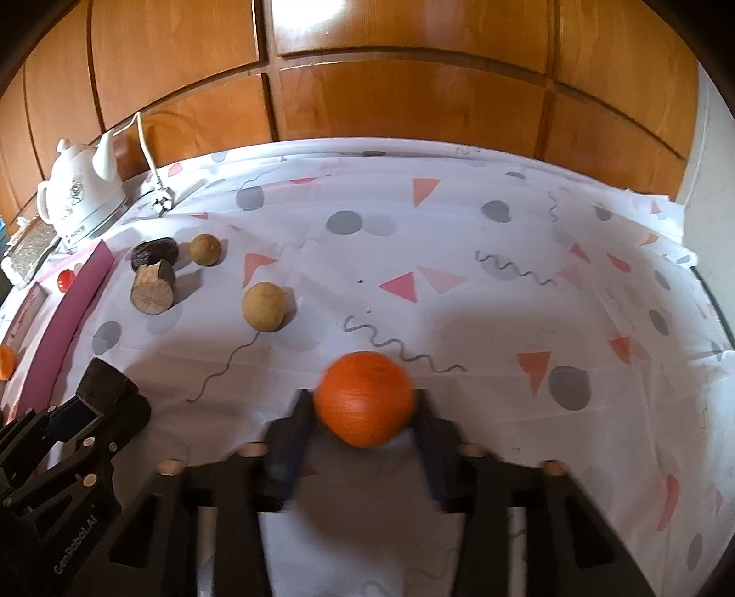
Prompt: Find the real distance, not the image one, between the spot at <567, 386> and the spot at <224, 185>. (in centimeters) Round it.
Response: Around 40 centimeters

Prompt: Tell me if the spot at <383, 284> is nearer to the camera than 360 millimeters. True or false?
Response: True

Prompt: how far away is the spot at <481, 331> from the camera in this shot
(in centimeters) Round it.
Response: Around 15 centimeters

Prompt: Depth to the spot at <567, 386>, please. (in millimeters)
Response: Around 121 millimeters

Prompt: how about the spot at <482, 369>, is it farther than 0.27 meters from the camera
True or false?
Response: False

